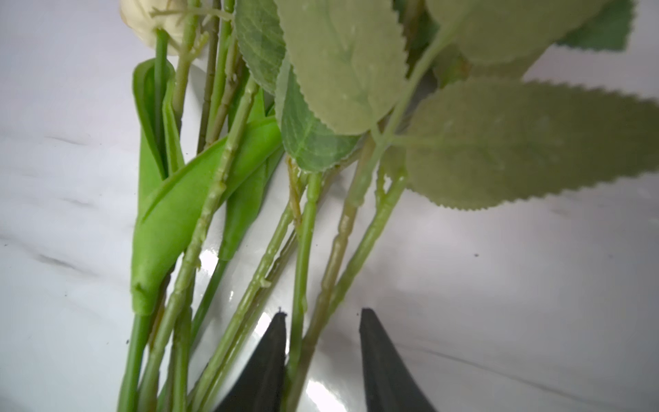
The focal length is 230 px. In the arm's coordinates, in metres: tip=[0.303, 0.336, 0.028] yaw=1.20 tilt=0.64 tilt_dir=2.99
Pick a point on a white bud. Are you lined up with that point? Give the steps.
White bud: at (142, 22)
Spot straight below the gripper: (323, 328)
Offset right in the image ≈ -0.088 m
Offset up in the image ≈ 0.131 m
Image right, in the arm's axes = (cos(yaw), sin(yaw)) = (cos(1.20), sin(1.20)) = (0.362, 0.932)
Image up, in the arm's axes = (-sin(yaw), cos(yaw)) = (-0.932, 0.362)
Move = offset right * image right + offset up * image up = -0.088 * (0.362, 0.932) + 0.131 * (-0.932, 0.362) = (-0.154, -0.035) m
Target = tip + move = (0.303, 0.336) + (-0.154, -0.035) = (0.149, 0.301) m
Length of the move = sqrt((-0.154)^2 + (-0.035)^2) = 0.158 m
Lined up (within 0.02 m)? 0.158 >= 0.02, so no
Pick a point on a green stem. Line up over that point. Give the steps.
Green stem: at (214, 23)
Spot straight below the gripper: (323, 328)
Offset right in the image ≈ -0.052 m
Offset up in the image ≈ 0.127 m
Image right, in the arm's axes = (cos(yaw), sin(yaw)) = (cos(1.20), sin(1.20)) = (0.362, 0.932)
Image up, in the arm's axes = (-sin(yaw), cos(yaw)) = (-0.932, 0.362)
Move = offset right * image right + offset up * image up = -0.052 * (0.362, 0.932) + 0.127 * (-0.932, 0.362) = (-0.137, -0.002) m
Target = tip + move = (0.303, 0.336) + (-0.137, -0.002) = (0.166, 0.334) m
Length of the move = sqrt((-0.137)^2 + (-0.002)^2) = 0.137 m
Lined up before the move (within 0.02 m)? 0.137 >= 0.02, so no
